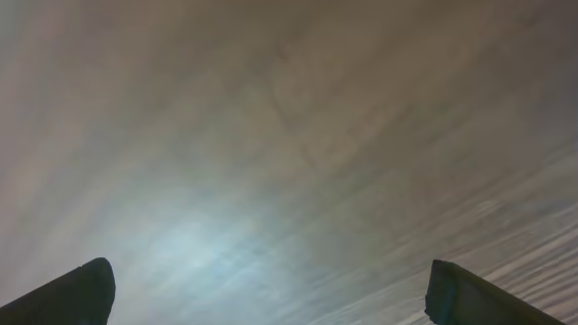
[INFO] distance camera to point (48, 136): 35.6 centimetres.
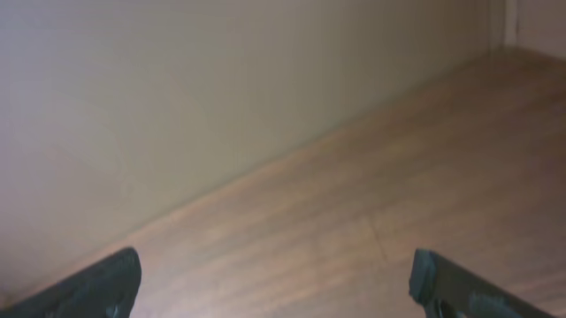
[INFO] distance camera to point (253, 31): 58.9 centimetres.
